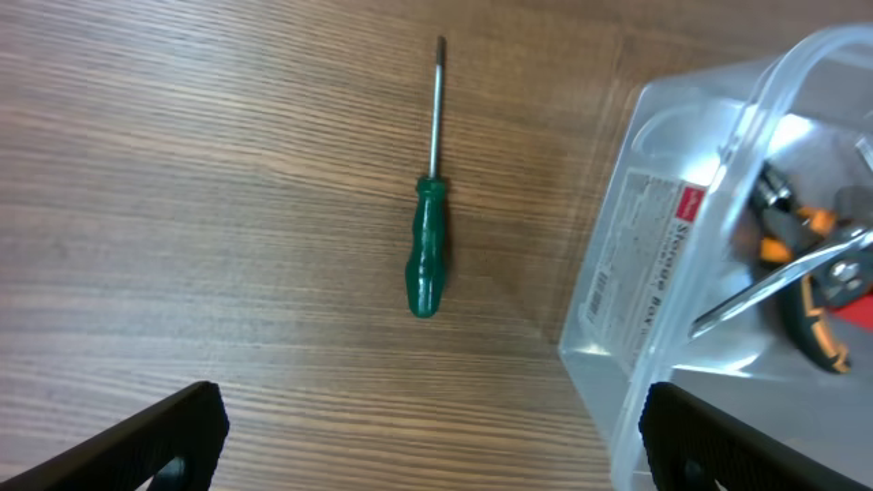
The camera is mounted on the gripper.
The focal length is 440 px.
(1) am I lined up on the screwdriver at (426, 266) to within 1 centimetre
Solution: No
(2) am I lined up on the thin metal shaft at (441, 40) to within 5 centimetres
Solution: No
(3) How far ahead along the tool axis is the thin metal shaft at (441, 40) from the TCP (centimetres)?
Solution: I'd say 15.6 centimetres.
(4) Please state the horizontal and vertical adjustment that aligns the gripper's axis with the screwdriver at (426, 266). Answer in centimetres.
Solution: It's 0.6 centimetres left and 3.5 centimetres down.
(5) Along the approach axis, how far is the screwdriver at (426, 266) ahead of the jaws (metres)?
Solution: That'd be 0.125 metres.
